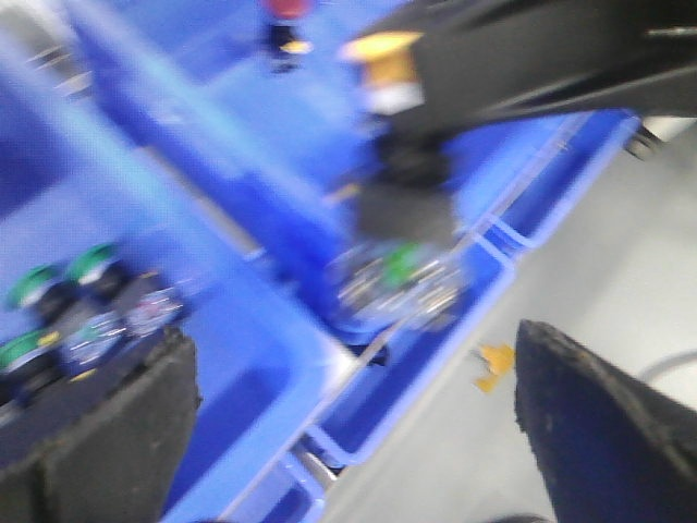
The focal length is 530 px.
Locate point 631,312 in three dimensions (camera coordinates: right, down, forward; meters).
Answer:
(0.684, 0.182, 1.308)

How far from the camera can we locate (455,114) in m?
0.143

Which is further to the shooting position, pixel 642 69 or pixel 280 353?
pixel 280 353

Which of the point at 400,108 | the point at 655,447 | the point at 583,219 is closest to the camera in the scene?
the point at 655,447

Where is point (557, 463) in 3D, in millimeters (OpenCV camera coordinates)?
(36, 40, 94)

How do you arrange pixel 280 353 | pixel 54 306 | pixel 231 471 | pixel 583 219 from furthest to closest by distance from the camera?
pixel 583 219, pixel 54 306, pixel 280 353, pixel 231 471

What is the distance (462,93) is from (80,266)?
0.323 m

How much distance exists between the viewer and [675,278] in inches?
53.63

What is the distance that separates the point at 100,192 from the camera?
0.319m

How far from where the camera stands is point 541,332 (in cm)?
10.2

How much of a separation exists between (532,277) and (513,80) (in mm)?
1291

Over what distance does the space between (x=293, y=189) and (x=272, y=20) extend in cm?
24.5

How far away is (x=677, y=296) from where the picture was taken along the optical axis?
1.337 m

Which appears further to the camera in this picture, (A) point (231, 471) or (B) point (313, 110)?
(B) point (313, 110)

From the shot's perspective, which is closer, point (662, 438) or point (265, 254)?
point (662, 438)

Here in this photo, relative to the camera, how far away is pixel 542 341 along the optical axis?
0.328 ft

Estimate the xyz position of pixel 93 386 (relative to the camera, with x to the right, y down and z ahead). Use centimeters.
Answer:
(-3.7, 2.2, 7.8)

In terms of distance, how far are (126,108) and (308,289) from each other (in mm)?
170

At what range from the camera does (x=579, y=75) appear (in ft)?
0.422

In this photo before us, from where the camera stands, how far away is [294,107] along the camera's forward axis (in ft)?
1.644

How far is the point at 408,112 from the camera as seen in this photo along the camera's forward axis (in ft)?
0.504

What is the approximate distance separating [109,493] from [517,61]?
11.8 cm

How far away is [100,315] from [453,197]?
27.9cm
